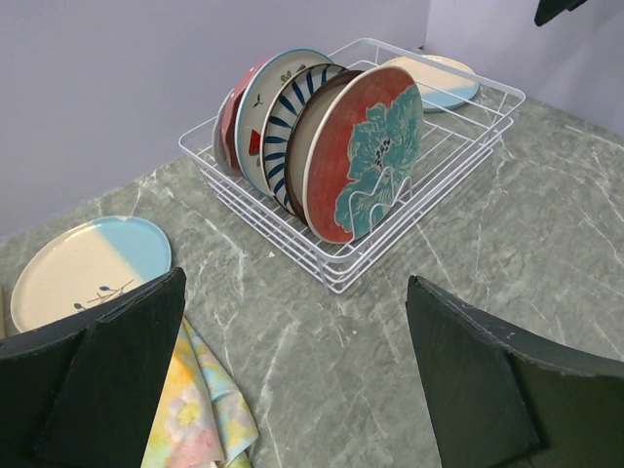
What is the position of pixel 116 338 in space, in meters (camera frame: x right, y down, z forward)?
(-0.050, 0.026, 0.097)

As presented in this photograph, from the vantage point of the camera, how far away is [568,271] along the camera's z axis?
1.579 ft

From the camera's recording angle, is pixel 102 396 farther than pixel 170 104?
No

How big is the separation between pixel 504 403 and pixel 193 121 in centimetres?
67.9

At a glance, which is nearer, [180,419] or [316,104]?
[180,419]

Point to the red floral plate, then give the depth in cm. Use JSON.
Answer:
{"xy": [367, 157], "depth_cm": 47.6}

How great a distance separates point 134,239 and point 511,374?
1.859ft

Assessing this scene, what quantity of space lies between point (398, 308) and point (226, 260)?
238 mm

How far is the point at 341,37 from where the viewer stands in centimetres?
75.1

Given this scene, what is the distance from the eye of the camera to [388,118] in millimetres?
469

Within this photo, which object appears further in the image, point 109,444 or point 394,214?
point 394,214

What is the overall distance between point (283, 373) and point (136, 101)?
46.1 cm

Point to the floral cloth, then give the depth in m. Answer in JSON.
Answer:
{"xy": [196, 409], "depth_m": 0.361}

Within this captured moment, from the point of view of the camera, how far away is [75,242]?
55.8 centimetres

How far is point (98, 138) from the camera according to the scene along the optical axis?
581 mm

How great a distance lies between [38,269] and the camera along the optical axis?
531 mm

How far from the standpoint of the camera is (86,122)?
0.556 meters

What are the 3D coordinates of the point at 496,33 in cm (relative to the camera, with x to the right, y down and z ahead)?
(37.1, -40.4, 75.2)

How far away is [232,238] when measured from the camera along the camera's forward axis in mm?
553
